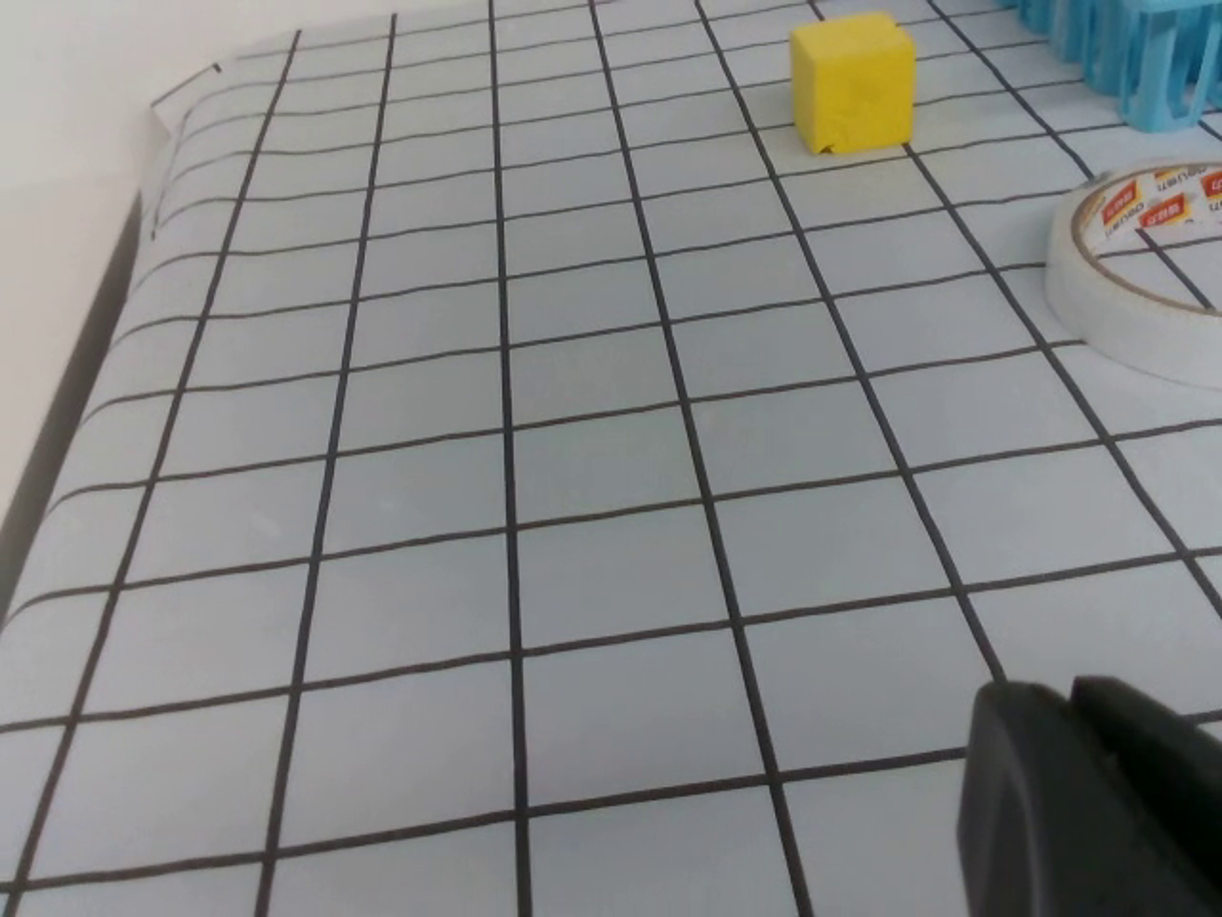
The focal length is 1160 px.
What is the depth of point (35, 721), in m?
0.272
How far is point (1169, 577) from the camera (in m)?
0.272
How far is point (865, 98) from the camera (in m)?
0.442
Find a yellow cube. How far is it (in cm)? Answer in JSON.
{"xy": [852, 81], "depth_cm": 43.8}
